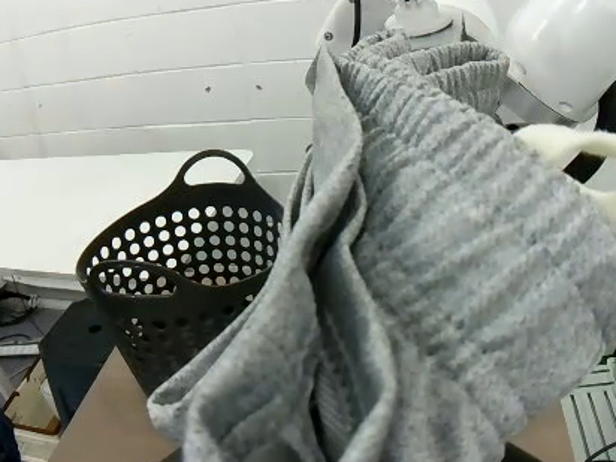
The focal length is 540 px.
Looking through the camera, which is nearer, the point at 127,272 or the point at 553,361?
the point at 553,361

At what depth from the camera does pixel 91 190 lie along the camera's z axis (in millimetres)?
1198

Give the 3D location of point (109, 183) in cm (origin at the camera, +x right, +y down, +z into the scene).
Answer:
(-47.5, -11.2, 123.4)

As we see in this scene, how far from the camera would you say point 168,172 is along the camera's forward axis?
125.2 centimetres

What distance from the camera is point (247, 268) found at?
2.324 ft

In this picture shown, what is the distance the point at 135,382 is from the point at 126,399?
3.3 centimetres

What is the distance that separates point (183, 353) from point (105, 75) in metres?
1.450

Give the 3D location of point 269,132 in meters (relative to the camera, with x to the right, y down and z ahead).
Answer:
(-0.121, -0.314, 1.703)

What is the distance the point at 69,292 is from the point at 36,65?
0.914 meters

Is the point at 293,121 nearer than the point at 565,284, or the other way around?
the point at 565,284

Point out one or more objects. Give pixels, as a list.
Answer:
- grey cloth (437, 287)

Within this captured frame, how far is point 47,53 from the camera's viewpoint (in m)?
1.680

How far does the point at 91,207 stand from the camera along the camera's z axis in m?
1.126

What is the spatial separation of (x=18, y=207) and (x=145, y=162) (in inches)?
13.52

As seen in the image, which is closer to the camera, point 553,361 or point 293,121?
point 553,361

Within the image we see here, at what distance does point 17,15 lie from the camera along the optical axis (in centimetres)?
162.2

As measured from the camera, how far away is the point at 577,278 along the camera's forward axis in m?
0.096

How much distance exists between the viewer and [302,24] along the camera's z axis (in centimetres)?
154.2
